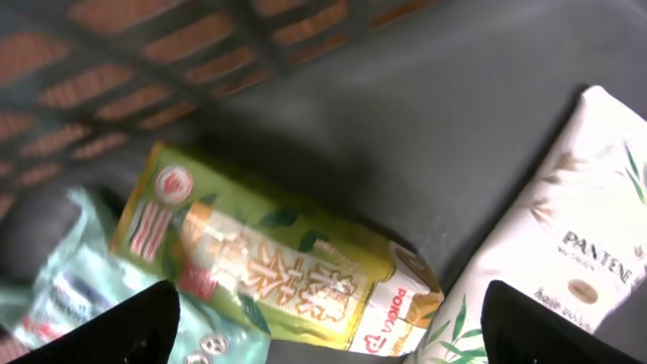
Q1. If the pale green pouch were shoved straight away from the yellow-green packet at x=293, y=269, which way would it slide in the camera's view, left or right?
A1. left

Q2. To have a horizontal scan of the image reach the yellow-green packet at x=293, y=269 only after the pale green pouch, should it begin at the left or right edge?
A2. left

